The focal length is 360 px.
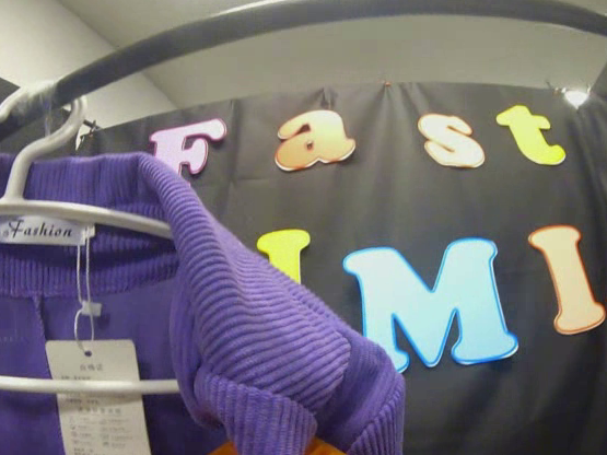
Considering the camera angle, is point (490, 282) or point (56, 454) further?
point (490, 282)

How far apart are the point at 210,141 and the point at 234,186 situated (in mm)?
232

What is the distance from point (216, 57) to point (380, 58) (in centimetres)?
116.3

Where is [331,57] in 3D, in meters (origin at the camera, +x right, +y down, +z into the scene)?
(0.226, -1.398, 2.252)

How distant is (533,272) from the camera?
0.66 m

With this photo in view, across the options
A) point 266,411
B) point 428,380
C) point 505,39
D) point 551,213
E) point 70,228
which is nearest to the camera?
point 266,411

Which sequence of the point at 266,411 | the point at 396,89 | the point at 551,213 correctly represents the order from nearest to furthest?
the point at 266,411
the point at 551,213
the point at 396,89

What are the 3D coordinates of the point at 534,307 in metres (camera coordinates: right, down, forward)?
(0.499, 0.175, 0.613)

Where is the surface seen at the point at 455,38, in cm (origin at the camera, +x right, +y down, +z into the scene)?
(109.1, -154.4, 197.2)

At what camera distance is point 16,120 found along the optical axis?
152 mm

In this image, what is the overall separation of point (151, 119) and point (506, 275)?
123.5 centimetres

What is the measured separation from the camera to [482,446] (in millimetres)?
486

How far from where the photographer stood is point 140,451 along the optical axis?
0.412ft

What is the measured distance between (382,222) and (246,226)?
0.33m

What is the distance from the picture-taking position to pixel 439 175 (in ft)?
2.79

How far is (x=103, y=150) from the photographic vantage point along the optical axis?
1.10 metres

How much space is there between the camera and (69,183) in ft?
0.50

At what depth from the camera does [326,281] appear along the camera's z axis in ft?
2.42

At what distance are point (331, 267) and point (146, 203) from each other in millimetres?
617

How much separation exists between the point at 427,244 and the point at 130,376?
0.70 metres

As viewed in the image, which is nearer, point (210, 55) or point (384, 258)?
point (384, 258)

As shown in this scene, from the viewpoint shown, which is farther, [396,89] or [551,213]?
[396,89]

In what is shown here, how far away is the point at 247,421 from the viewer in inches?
3.41
